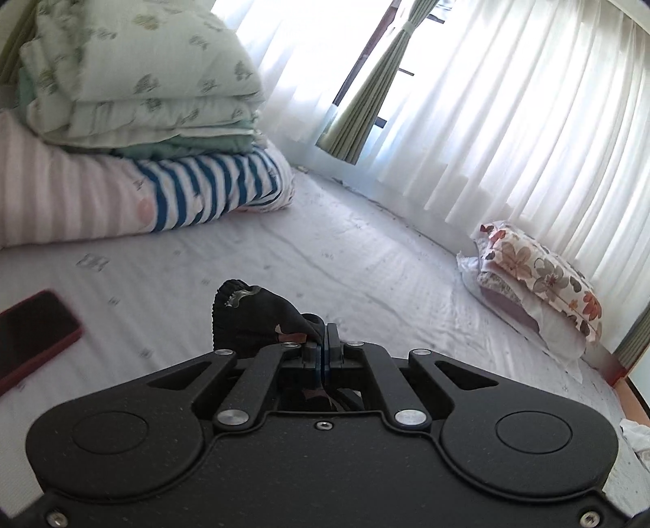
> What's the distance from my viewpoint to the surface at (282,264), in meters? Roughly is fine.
0.61 meters.
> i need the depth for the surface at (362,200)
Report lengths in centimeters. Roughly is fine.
167 centimeters.
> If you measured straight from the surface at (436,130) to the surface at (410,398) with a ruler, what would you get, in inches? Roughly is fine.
67 inches.
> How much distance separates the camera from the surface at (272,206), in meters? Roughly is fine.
0.81 meters.
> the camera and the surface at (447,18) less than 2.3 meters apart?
Yes.
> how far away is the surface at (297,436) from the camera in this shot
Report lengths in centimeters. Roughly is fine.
5 centimeters.
